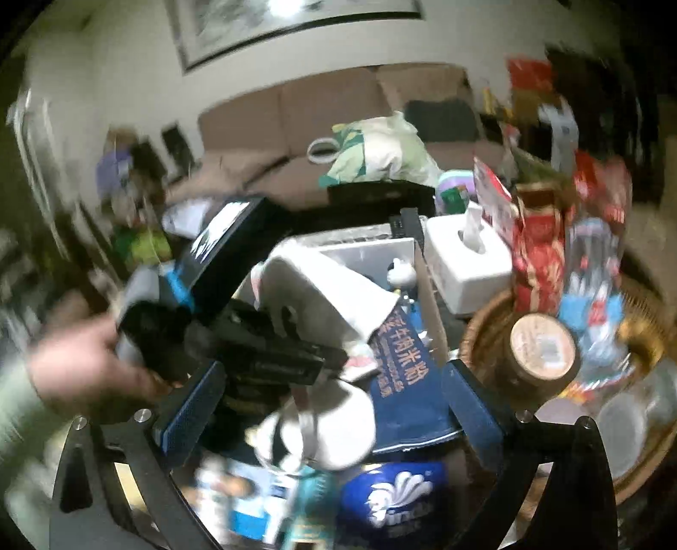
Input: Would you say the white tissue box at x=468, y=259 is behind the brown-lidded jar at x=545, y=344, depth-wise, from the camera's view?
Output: Yes
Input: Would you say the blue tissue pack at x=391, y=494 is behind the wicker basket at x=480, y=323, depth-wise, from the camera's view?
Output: No
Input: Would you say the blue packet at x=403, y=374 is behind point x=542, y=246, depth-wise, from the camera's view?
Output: No
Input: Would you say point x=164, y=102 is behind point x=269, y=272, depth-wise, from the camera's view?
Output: Yes
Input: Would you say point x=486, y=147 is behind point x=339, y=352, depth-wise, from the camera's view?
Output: Yes
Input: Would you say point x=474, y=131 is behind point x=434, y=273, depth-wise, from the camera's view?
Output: Yes
